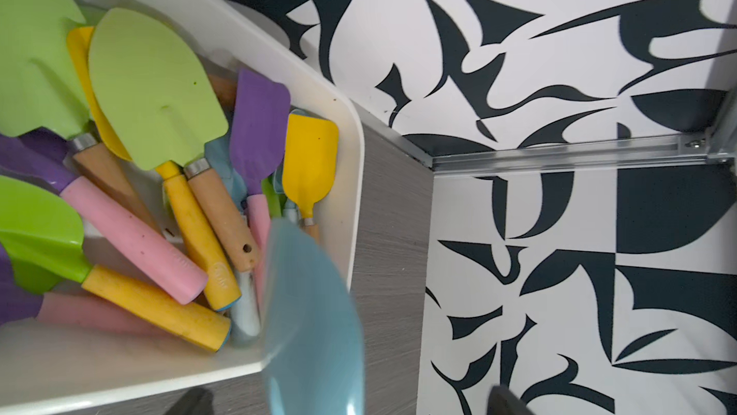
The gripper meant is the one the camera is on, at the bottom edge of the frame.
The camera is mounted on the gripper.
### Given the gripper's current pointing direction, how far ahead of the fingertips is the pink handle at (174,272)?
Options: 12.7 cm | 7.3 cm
12.7 cm

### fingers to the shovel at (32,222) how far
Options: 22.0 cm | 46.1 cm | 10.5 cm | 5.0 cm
22.0 cm

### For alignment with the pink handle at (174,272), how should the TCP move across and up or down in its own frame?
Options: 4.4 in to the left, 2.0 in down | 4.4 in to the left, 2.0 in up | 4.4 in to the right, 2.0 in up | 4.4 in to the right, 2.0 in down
4.4 in to the left, 2.0 in down

